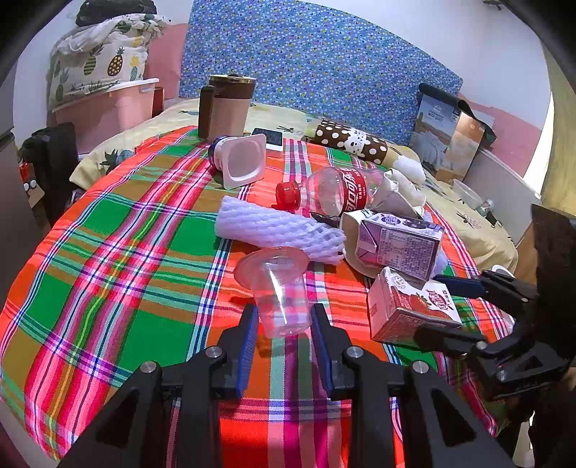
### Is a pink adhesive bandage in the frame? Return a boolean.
false

### Tell me the distance between the camera and the spot at pixel <220, 277>. Give it in mm.
162 millimetres

### Locate the plaid cloth and estimate the distance from the camera (mm). Write "none" for anything that's not in the picture.
<119, 252>, 148 millimetres

